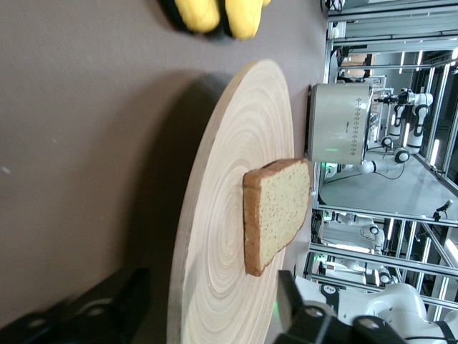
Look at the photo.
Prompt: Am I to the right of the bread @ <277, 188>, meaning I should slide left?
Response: no

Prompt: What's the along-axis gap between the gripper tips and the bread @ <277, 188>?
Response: About 114 mm.

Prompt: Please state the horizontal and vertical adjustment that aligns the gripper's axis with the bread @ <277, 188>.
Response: 56 mm to the right, 40 mm up.

